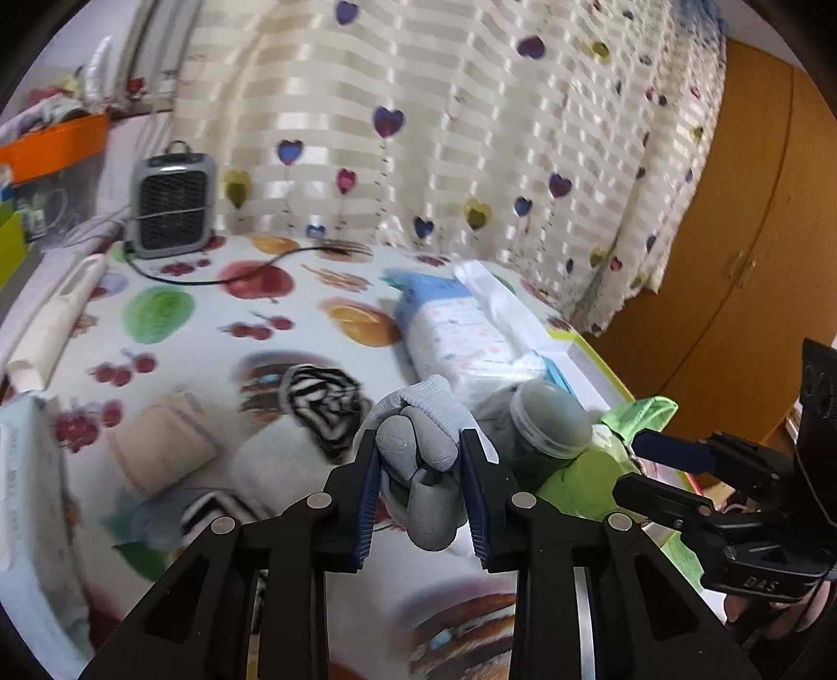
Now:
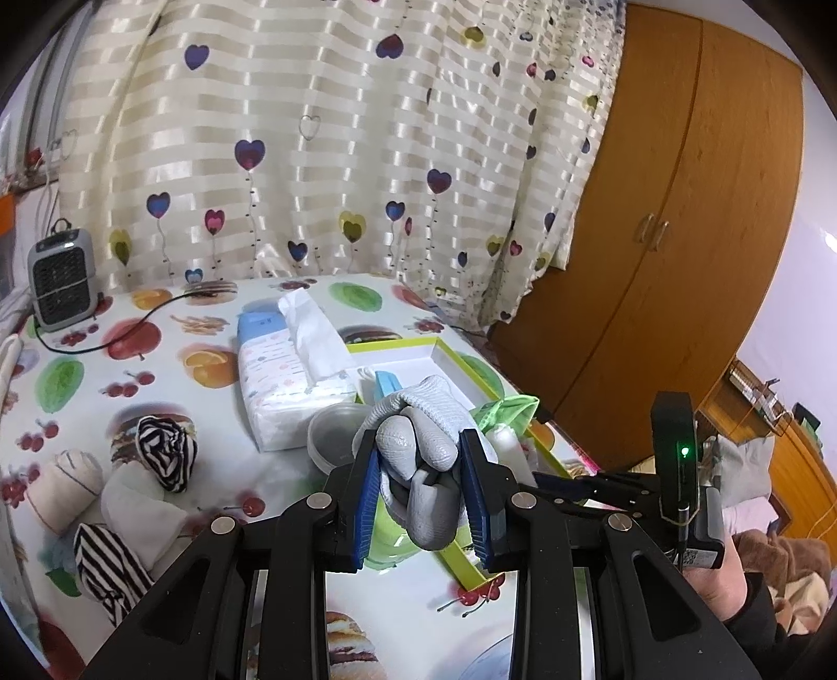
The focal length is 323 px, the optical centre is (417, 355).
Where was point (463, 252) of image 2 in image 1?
[571, 259]
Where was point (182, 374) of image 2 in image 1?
[328, 326]
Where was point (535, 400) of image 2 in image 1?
[674, 405]
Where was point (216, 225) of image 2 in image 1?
[347, 185]
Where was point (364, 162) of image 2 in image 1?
[498, 154]
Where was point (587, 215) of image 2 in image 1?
[682, 243]
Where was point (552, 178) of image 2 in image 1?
[657, 201]
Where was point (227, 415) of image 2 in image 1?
[391, 377]
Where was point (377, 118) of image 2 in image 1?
[515, 114]
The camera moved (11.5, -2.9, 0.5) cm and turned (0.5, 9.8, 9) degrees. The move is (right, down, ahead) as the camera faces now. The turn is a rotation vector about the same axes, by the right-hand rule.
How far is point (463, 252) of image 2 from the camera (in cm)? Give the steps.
Same point in image 1: (571, 259)
Lens distortion: too large to triangulate
Estimated depth: about 89.4 cm
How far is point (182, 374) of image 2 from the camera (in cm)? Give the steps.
Same point in image 1: (328, 326)
Lens distortion: too large to triangulate
Estimated depth: about 28.4 cm
